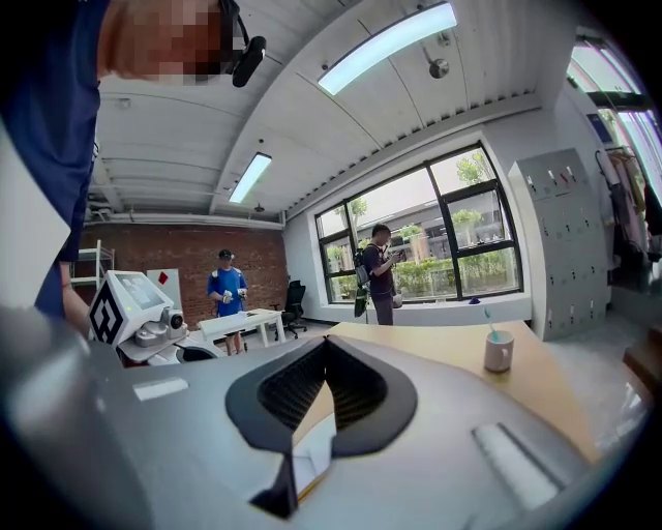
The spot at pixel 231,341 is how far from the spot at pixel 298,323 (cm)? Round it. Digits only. 188
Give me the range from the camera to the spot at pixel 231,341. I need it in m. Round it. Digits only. 1.66
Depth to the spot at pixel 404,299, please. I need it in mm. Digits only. 2401
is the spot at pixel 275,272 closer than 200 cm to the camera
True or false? False.
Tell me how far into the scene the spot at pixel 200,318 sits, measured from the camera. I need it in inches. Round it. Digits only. 93
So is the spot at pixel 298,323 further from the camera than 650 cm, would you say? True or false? False.
